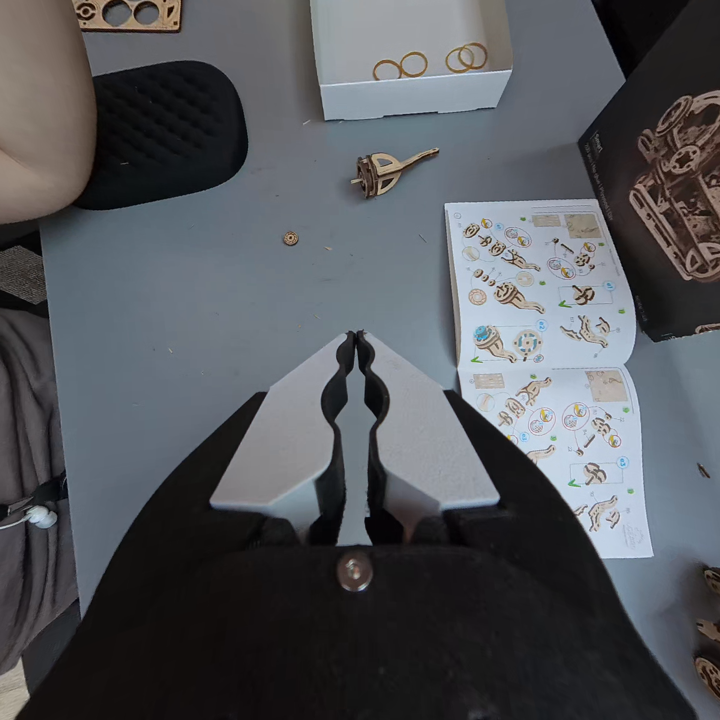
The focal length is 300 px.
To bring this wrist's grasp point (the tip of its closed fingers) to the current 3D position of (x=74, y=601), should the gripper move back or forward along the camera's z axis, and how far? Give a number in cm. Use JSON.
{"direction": "forward", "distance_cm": 19.0}

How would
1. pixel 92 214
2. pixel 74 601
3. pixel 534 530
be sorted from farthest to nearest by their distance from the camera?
1. pixel 74 601
2. pixel 92 214
3. pixel 534 530

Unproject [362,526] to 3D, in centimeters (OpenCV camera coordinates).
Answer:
(0.2, 13.3, 24.2)

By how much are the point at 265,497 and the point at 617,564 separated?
30.7 cm

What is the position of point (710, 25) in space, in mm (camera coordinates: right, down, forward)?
(207, -197, 178)

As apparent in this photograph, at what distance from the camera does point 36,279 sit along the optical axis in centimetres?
104.7

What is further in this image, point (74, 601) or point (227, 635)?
point (74, 601)

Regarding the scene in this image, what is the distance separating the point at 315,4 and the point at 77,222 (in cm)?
31.4

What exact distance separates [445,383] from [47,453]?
355 millimetres

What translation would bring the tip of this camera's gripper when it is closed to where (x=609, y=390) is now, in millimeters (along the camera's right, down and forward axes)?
(206, 38, 94)

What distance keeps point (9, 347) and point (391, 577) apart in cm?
37.6

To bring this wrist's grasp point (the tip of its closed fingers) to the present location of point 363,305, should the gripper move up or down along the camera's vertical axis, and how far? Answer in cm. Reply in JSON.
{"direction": "up", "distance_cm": 3.6}

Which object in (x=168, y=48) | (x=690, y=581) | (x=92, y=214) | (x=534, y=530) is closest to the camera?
(x=534, y=530)

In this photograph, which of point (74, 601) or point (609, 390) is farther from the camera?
point (74, 601)

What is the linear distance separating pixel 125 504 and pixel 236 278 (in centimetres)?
21.0

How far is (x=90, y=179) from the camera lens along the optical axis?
0.860ft

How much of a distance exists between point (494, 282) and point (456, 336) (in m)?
0.055

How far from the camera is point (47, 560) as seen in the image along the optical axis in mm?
275

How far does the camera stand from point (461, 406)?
9.0 cm

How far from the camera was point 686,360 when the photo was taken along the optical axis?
0.844 feet

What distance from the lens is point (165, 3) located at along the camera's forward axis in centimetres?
31.0

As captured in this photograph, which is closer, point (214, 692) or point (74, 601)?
point (214, 692)

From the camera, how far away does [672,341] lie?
260 mm

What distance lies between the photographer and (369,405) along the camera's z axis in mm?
112

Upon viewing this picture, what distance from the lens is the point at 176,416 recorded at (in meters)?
0.256

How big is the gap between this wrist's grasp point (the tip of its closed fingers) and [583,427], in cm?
21.4

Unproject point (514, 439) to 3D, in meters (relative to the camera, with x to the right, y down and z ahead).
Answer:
(0.125, 0.064, 0.244)
